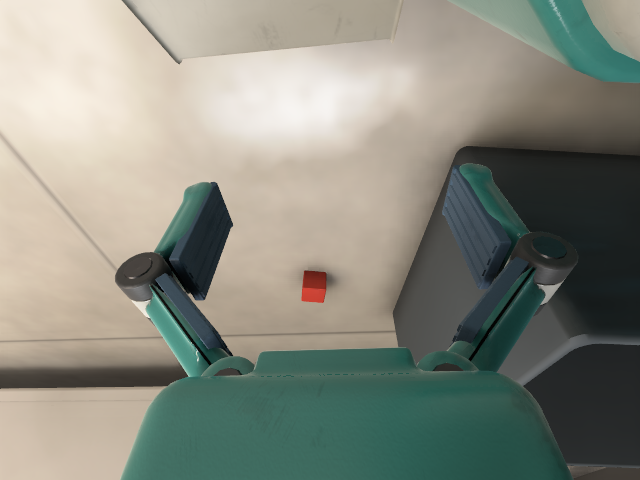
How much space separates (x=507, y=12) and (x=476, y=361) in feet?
0.273

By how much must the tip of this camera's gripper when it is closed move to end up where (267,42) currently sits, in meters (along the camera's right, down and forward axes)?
(-0.030, -0.071, 0.005)

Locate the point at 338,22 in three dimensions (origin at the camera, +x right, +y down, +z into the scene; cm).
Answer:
(0.8, -9.2, 13.0)

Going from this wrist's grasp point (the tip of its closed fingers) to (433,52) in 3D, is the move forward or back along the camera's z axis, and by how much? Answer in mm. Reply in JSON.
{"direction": "forward", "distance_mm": 106}

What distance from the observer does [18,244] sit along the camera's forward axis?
40.6 cm

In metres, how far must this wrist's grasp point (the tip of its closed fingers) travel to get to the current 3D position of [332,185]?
0.200

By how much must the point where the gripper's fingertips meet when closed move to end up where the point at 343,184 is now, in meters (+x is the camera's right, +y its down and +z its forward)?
(0.019, -0.040, 0.195)

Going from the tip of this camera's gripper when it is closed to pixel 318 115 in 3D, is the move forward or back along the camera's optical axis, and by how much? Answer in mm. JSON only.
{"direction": "forward", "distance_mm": 143}

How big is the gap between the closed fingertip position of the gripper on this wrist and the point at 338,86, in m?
0.168

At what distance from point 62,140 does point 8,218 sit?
0.536 ft

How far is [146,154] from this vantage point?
12.17 inches

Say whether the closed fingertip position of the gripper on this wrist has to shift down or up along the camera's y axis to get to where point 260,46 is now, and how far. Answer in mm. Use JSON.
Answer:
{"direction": "up", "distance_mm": 70}

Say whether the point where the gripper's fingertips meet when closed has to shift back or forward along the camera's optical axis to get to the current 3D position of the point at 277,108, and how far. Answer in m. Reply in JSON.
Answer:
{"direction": "forward", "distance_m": 0.139}

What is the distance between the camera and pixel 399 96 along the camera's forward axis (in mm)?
265

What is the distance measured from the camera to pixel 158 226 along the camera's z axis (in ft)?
1.242

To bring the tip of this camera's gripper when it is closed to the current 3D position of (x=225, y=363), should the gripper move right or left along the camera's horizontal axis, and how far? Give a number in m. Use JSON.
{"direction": "left", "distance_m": 0.028}

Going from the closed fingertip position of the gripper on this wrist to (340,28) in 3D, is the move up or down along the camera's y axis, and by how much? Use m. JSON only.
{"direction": "up", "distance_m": 0.072}

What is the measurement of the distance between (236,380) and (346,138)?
0.882ft

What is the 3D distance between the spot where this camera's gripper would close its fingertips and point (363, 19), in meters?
0.074

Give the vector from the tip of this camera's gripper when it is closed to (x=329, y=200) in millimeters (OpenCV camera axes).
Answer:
(5, -25, 210)
